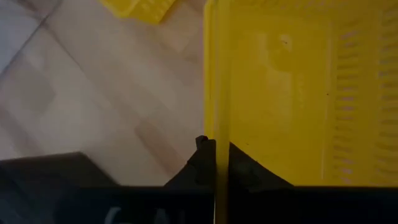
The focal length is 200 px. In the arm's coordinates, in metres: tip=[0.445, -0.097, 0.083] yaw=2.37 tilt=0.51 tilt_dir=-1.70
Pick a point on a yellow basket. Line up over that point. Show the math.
Yellow basket: pixel (292, 93)
Where the gripper would land: (235, 140)
Gap right in the picture: about 0.045 m
Gap up in the picture: about 0.040 m
Picture right, in the arm's axes = (cos(yaw), sin(yaw)) = (cos(2.37), sin(2.37)) = (-0.717, 0.697)
Picture up, in the arm's axes = (-sin(yaw), cos(yaw)) = (-0.697, -0.717)
Move = gap right * picture right + gap up * picture up = 0.045 * (-0.717, 0.697) + 0.040 * (-0.697, -0.717) = (-0.060, 0.003) m
New position = tip + move = (0.445, -0.097) + (-0.060, 0.003) = (0.385, -0.094) m
Length of the move = sqrt((-0.060)^2 + 0.003^2) = 0.060 m
Lined up to begin with (within 0.02 m)? 0.060 >= 0.02, so no
